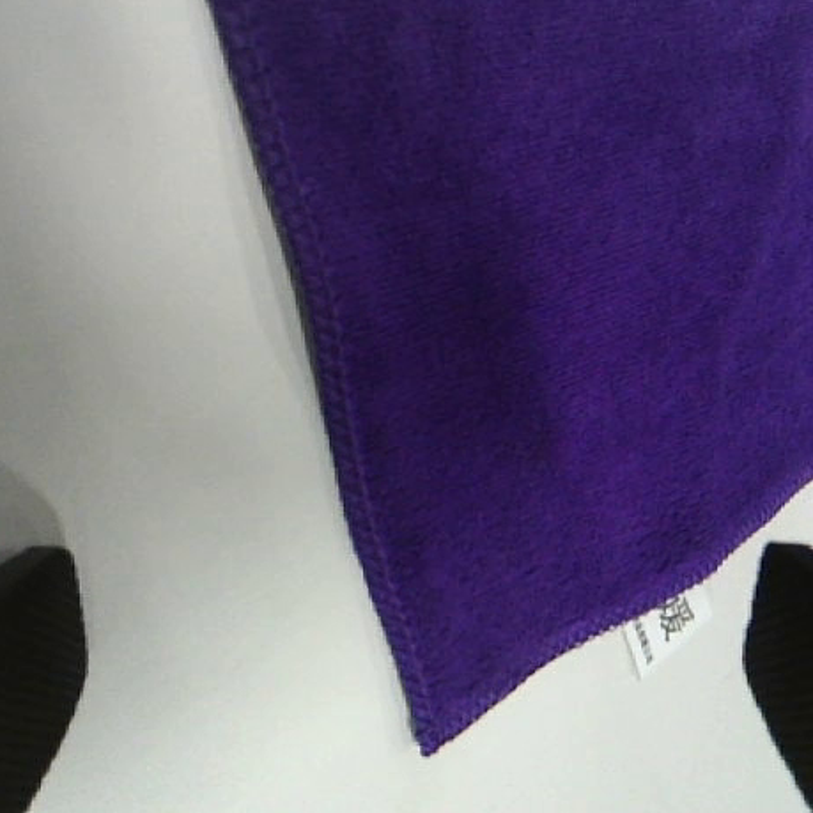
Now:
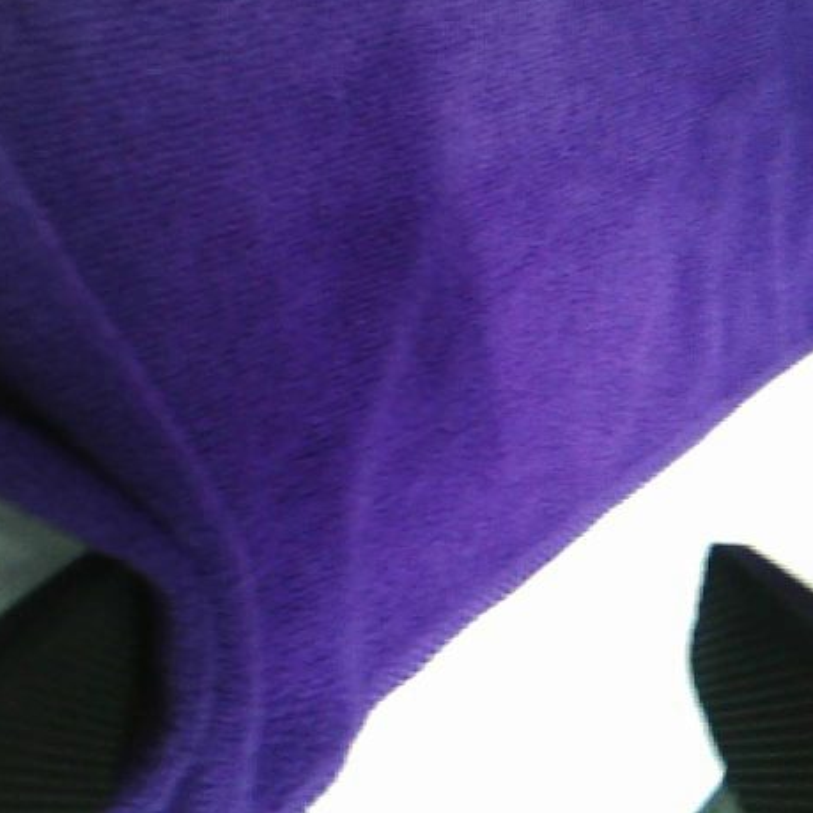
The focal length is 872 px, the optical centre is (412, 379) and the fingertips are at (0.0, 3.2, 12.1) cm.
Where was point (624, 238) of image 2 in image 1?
out of view
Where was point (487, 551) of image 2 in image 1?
[809, 429]
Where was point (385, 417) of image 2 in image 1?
[752, 301]
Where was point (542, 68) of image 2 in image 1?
out of view
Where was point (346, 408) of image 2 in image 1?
[728, 286]
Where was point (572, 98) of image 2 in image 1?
out of view
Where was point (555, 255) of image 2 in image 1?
out of view
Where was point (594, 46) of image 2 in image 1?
out of view
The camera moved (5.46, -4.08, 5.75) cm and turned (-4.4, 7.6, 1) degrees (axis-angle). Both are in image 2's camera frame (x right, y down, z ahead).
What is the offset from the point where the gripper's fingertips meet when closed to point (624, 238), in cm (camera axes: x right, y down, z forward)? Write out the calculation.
Same point in image 1: out of view, so can't triangulate
Depth ≈ 18.5 cm
Right of the camera = (x − centre x) × depth ÷ focal length = (624 − 412) × 18.5 ÷ 872 = 4.5 cm
Down from the camera = (y − centre y) × depth ÷ focal length = (238 − 379) × 18.5 ÷ 872 = -3.0 cm
Offset = (right, down, depth) − fingertips = (4.5, -3.0, 18.5) − (0.0, 3.2, 12.1) = (4.5, -6.2, 6.4) cm
Is that point where the fingertips would close? no
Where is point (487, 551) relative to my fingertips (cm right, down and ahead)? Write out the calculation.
Same point in image 1: (809, 429)
Lens distortion: small
With the camera's turn undone = (809, 429) rotated by (4.4, -7.6, -1) degrees = (676, 355)
Shift in y = 355 − 551 = -196 px
Pixels from centre = 355 − 379 = -24 px
Depth = (focal length × move down − pixels from centre × move ahead) ÷ shift = (872 × (-4.08) − (-24) × 5.75) ÷ (-196) = (-3557.76 − (-138)) ÷ (-196) = -3419.76 ÷ (-196) = 17.4 cm
Right of the camera = (x − centre x) × depth ÷ focal length = (487 − 412) × 17.4 ÷ 872 = 1.5 cm
Down from the camera = (y − centre y) × depth ÷ focal length = (551 − 379) × 17.4 ÷ 872 = 3.4 cm
Offset = (right, down, depth) − fingertips = (1.5, 3.4, 17.4) − (0.0, 3.2, 12.1) = (1.5, 0.2, 5.3) cm
Is that point where the fingertips would close? no
